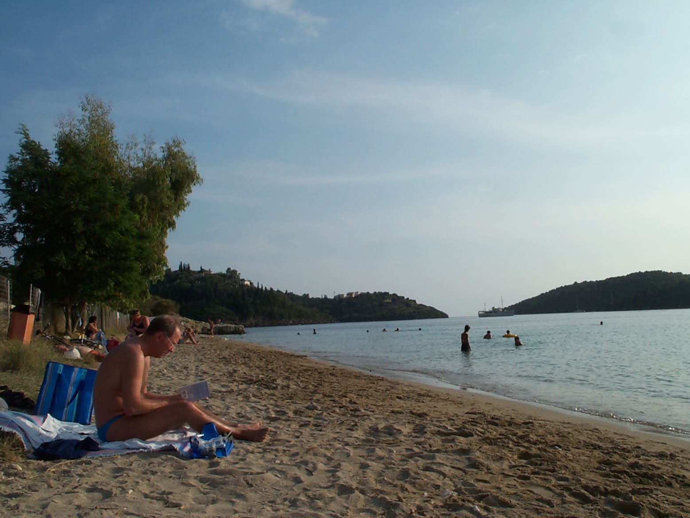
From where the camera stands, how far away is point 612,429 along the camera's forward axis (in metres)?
7.59

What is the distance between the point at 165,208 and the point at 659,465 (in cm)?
2376

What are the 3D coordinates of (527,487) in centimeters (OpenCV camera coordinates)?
(141, 176, 415)

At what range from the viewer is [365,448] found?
17.2 ft

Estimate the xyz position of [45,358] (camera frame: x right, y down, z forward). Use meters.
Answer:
(-5.17, 1.71, 9.34)

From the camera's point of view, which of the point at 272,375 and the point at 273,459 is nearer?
the point at 273,459

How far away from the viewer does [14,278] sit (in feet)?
55.1

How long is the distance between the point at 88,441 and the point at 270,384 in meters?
6.86

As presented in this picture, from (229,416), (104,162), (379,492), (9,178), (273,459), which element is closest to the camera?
(379,492)

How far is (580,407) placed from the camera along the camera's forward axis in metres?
9.77

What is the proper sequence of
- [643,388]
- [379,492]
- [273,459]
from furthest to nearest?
[643,388] > [273,459] > [379,492]

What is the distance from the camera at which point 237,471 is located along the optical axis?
405cm

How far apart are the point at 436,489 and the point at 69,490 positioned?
2.50 meters

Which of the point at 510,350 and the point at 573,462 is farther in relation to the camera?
the point at 510,350

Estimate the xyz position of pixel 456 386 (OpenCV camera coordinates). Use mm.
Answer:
(2755, 3147, 13339)

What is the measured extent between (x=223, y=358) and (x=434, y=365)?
7.69 meters

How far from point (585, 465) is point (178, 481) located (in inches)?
142

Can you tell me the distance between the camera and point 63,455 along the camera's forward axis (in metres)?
4.11

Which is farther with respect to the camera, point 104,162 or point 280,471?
point 104,162

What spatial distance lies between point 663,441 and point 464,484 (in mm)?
4140

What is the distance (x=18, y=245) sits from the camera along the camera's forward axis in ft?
57.1

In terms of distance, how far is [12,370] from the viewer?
27.0ft

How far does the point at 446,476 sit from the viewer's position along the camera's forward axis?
170 inches
